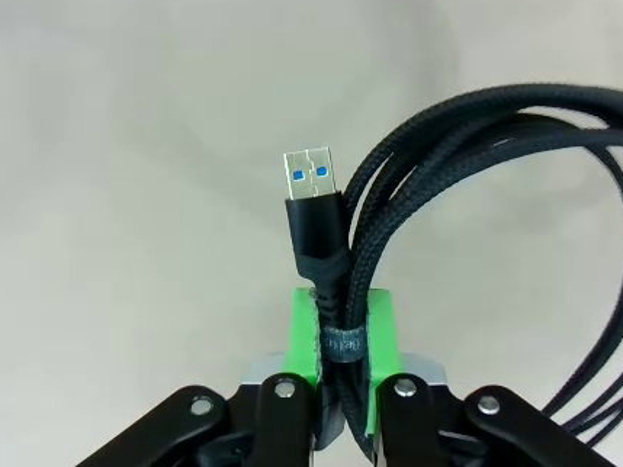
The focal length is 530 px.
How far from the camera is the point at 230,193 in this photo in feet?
0.796

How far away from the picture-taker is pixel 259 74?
224 mm

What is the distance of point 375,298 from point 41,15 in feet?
0.651

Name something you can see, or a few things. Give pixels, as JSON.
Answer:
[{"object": "coiled cable", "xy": [538, 218]}]

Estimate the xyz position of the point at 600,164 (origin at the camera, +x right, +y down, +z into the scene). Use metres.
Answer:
(0.154, -0.035, 0.247)

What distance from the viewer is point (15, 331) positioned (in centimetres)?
26.5

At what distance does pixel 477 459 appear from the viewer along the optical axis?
3.79 inches

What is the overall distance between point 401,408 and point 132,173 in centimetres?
18.3

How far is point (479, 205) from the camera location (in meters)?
0.251

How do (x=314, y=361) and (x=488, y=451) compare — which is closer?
(x=488, y=451)

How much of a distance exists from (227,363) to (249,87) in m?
0.146

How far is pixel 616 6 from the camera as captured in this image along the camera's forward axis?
0.217m

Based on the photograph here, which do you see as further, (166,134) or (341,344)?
(166,134)

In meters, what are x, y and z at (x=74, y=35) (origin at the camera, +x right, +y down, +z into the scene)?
(-0.110, -0.090, 0.212)

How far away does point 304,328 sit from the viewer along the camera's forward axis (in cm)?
12.9

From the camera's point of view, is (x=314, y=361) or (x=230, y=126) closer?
(x=314, y=361)

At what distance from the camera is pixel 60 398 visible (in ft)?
0.927

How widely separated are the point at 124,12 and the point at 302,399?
190mm
